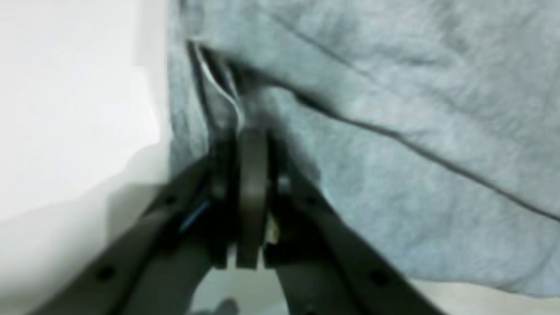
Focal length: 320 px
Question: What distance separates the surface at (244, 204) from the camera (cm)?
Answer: 9.1 cm, roughly.

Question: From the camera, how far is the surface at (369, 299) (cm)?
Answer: Close to 5.9 cm.

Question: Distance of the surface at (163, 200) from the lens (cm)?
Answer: The depth is 8.3 cm.

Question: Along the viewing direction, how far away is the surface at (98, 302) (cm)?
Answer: I'd estimate 5.2 cm.

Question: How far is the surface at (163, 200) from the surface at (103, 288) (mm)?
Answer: Estimated: 31 mm.

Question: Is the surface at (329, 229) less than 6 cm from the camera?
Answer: Nope

